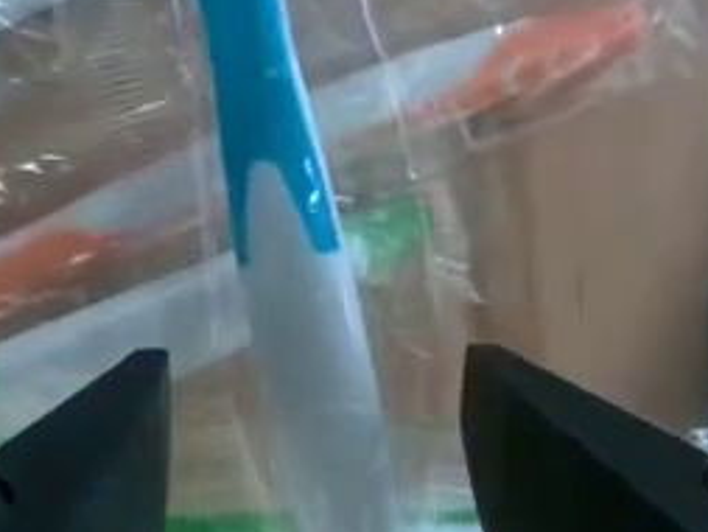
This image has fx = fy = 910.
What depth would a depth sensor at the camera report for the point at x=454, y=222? Roughly 129 mm from the viewpoint.
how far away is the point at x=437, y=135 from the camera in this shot The camera is 125 mm from the point at x=437, y=135.
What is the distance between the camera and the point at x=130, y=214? That's 119 mm.
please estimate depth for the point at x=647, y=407 Close to 137 mm.
